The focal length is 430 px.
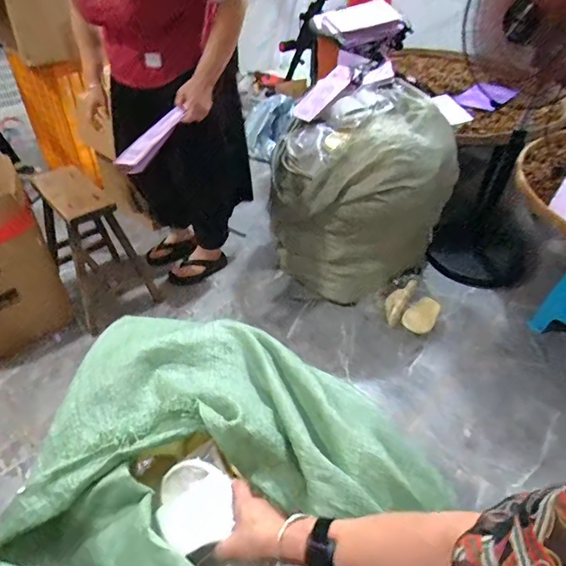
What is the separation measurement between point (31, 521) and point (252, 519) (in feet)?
1.166

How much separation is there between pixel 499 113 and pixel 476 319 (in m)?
0.898

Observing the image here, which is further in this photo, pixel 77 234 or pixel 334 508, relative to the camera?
pixel 77 234

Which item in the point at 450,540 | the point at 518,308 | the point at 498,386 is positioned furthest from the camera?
the point at 518,308

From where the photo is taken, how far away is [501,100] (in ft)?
5.971

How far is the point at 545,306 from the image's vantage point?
5.335 ft

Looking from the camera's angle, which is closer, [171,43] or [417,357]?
[171,43]

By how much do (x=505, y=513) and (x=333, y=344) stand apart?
3.987 ft

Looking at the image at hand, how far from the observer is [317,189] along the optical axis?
1.455 metres

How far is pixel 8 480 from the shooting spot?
1.131 m

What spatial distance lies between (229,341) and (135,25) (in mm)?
867

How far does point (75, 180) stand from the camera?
1.438 meters

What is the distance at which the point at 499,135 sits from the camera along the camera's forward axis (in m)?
1.714

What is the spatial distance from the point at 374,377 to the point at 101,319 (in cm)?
98.3

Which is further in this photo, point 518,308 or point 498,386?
point 518,308

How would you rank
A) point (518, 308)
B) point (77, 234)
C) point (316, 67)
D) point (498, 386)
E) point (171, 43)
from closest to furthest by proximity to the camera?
point (171, 43) → point (77, 234) → point (498, 386) → point (518, 308) → point (316, 67)

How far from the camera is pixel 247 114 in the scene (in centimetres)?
277.7

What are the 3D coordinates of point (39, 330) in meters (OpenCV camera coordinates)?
(-0.810, 0.160, 1.444)

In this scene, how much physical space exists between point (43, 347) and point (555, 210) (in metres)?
1.722

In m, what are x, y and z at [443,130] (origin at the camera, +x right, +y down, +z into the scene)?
(0.540, -0.514, 1.461)

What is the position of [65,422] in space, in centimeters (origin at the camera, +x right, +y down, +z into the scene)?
(-38.0, 24.4, 76.0)

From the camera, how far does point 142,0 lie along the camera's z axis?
3.588 feet

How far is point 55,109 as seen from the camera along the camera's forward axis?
2041 mm
